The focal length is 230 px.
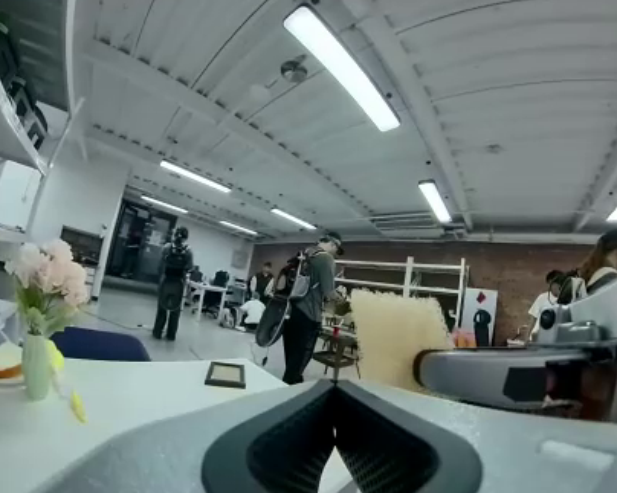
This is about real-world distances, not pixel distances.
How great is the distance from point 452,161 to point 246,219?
4.49 m

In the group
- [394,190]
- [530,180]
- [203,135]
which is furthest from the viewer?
[394,190]

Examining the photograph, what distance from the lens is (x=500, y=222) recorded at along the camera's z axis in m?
3.56

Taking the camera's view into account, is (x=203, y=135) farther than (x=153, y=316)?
No

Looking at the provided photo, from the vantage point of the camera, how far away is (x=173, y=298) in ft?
9.74

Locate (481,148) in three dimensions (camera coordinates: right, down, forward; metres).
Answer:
(2.012, -1.216, 2.216)

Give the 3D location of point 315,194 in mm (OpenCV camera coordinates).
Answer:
(126, -1020, 4491)

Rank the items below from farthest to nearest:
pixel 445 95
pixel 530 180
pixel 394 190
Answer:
pixel 394 190, pixel 530 180, pixel 445 95

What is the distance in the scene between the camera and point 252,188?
4.75 m

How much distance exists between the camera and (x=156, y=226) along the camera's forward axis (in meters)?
4.93

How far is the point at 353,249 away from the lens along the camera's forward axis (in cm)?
535.9

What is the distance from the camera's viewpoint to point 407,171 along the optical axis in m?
3.12

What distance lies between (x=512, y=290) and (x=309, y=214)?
176.02 inches

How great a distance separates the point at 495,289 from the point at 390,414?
4.79 metres

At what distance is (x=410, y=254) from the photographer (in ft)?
14.99

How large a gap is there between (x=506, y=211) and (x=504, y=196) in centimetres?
54.1

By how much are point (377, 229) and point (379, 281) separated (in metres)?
1.13

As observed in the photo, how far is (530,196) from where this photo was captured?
258.5cm

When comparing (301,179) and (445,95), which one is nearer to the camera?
(445,95)

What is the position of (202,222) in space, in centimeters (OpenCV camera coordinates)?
(-247.2, -59.0, 522.1)

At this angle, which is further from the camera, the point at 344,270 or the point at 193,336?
the point at 344,270

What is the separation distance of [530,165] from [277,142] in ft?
11.15

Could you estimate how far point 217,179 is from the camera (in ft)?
15.16
